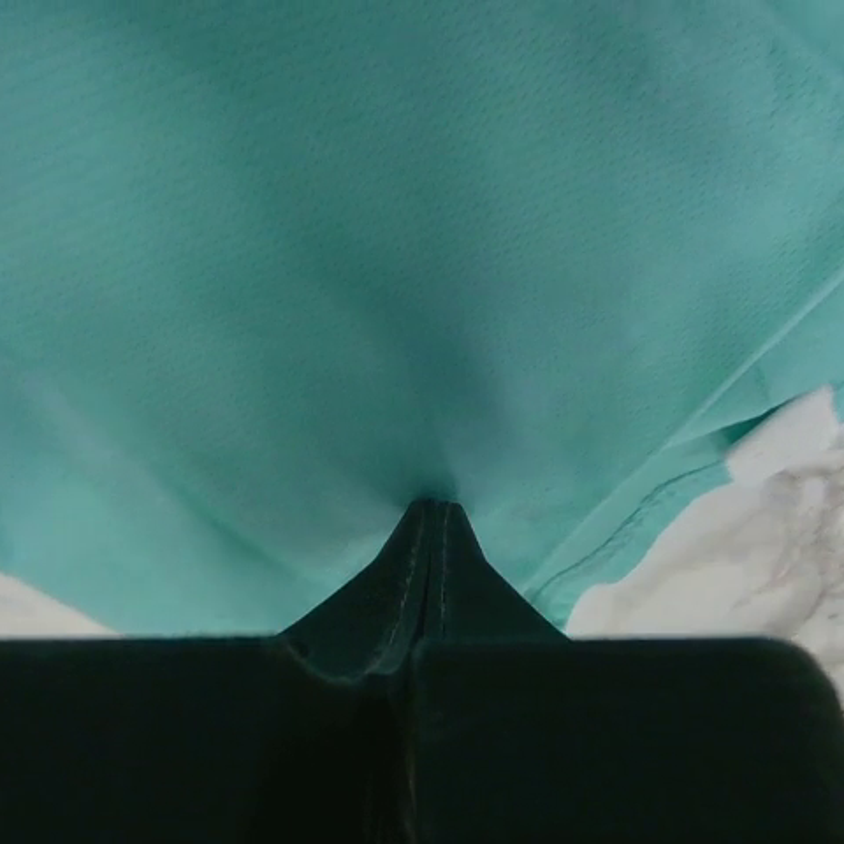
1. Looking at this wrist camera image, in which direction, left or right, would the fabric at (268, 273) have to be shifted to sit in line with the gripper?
Right.
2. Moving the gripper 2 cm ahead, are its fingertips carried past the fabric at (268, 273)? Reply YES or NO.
YES.
